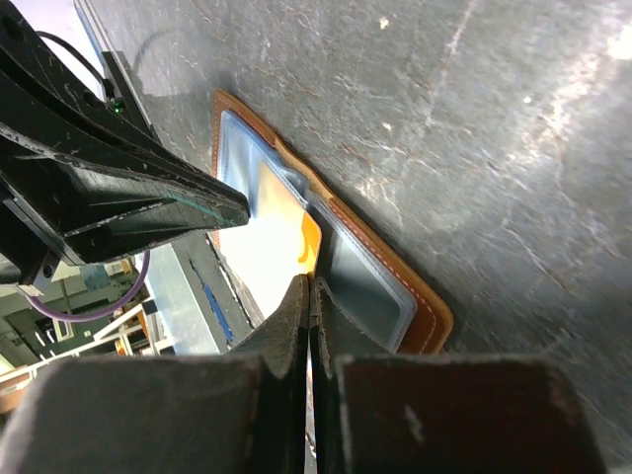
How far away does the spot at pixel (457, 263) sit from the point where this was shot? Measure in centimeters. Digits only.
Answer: 10.1
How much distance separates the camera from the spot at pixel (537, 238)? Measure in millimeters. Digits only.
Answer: 81
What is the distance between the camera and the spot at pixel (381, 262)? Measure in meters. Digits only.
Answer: 0.121
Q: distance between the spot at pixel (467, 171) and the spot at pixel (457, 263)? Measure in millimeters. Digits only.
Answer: 25
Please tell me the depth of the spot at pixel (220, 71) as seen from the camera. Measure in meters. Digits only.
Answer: 0.194
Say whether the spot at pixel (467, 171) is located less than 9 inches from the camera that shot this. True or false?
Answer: true
